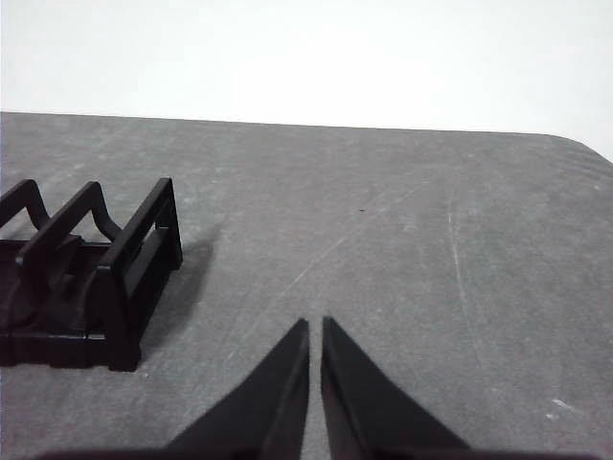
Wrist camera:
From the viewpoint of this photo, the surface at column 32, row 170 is 51.4 centimeters away.
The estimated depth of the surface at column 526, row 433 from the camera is 24.2 centimeters.
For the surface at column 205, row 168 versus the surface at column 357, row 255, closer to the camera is the surface at column 357, row 255.
